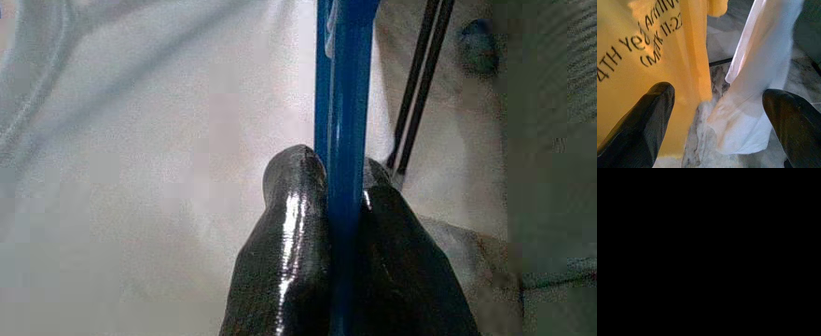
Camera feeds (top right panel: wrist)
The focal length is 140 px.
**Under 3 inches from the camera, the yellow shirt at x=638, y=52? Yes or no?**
No

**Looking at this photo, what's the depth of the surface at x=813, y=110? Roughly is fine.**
3 inches

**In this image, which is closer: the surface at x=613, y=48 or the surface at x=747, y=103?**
The surface at x=747, y=103

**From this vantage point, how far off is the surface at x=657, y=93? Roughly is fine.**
3 inches

